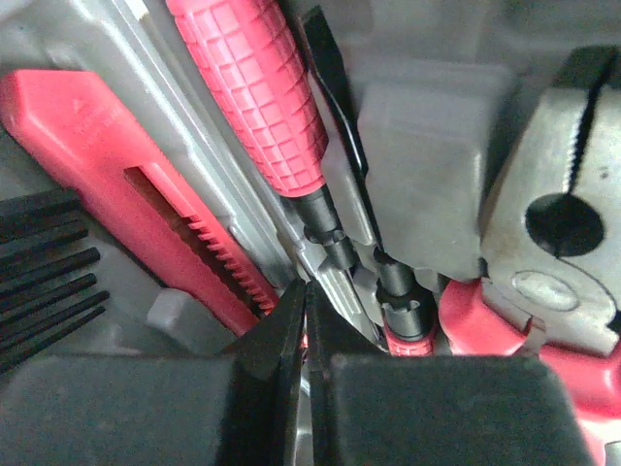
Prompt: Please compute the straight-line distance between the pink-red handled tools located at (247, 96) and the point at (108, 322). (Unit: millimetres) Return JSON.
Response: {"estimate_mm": 73}

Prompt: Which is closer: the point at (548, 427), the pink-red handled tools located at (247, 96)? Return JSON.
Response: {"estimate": "point at (548, 427)"}

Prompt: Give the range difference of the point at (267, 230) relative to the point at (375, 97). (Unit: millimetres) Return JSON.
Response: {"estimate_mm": 58}

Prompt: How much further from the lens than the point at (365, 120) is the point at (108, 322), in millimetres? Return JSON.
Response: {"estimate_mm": 25}

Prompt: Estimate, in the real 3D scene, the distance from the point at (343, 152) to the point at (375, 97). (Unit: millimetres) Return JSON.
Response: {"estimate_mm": 21}

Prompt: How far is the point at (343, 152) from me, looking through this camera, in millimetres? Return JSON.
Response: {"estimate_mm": 97}

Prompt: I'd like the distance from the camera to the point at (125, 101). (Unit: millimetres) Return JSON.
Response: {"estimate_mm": 96}

